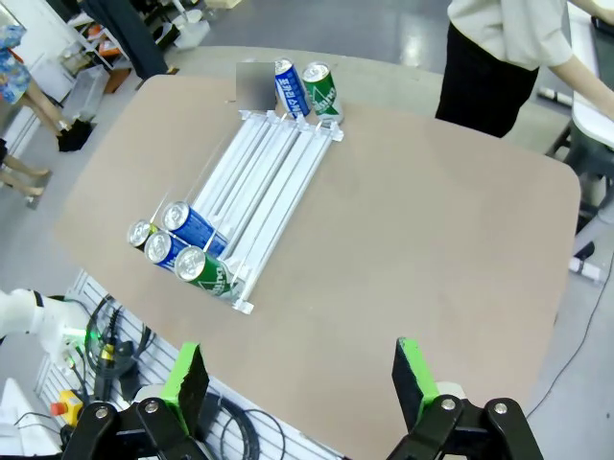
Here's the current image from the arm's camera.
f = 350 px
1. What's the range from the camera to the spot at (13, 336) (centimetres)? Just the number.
201.0
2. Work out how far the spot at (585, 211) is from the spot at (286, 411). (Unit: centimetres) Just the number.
145.6
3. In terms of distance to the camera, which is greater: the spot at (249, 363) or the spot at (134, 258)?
spot at (134, 258)
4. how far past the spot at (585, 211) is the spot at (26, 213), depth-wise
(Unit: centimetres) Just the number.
132.9
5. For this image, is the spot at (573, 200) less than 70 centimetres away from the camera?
Yep.
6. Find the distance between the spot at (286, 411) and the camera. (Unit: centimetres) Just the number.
49.6
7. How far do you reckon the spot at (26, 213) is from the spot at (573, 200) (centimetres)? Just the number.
368.3
